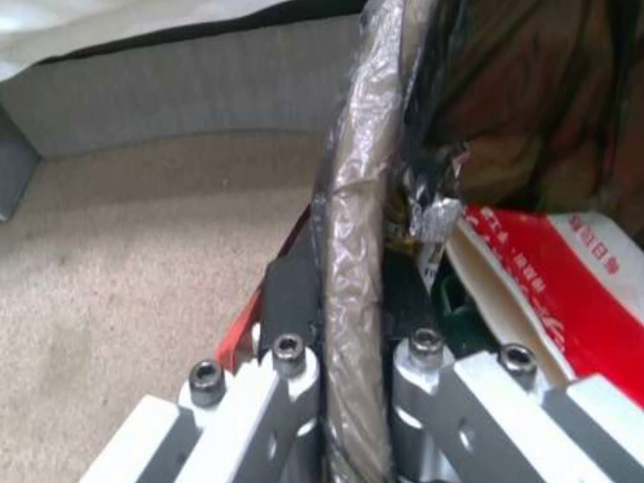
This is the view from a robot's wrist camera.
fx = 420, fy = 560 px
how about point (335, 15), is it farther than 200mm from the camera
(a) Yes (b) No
(a)
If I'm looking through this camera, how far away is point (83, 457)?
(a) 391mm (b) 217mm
(a)
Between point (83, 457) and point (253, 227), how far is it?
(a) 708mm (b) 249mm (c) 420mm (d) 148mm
(b)
